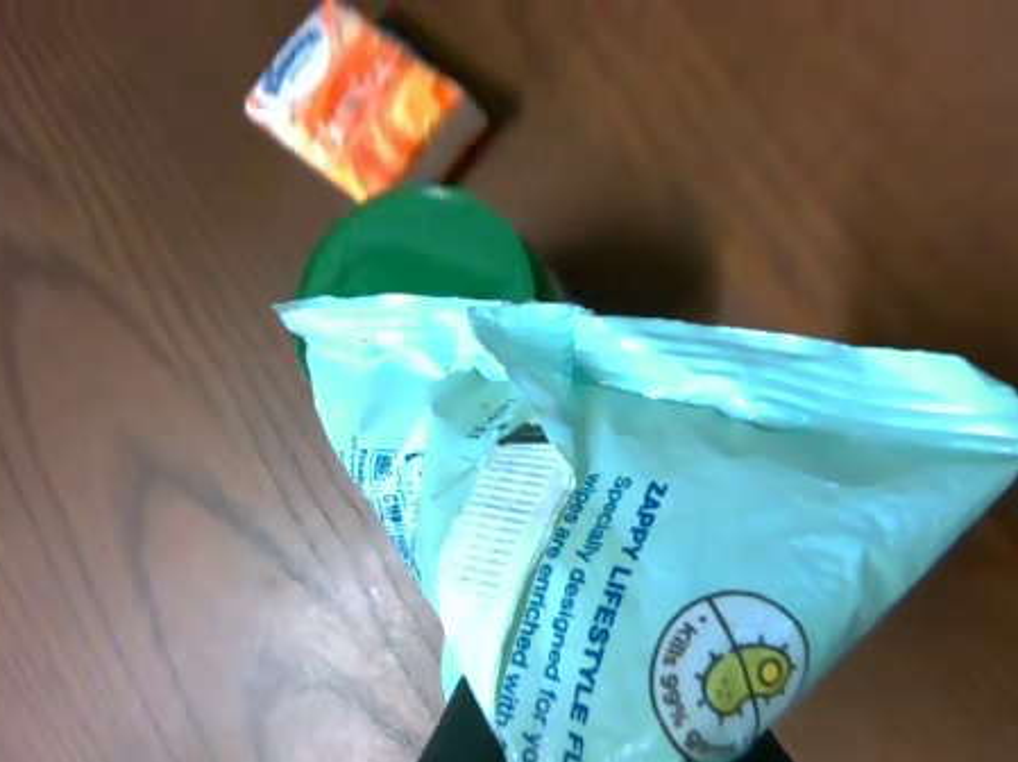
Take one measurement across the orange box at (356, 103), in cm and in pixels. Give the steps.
Physical span ≈ 7.2 cm
Opposite edges: (284, 46), (442, 171)
Span in the image = √((442 - 284)² + (171 - 46)²) = 201 px
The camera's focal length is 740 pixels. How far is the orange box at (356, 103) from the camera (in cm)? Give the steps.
Distance = focal length × physical span / span in the image = 740 × 7.2 / 201 = 26.5 cm
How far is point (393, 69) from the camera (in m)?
0.254
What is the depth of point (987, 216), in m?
0.243
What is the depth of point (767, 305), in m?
0.253
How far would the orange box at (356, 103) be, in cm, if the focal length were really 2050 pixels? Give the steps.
Distance = focal length × physical span / span in the image = 2050 × 7.2 / 201 = 73.4 cm
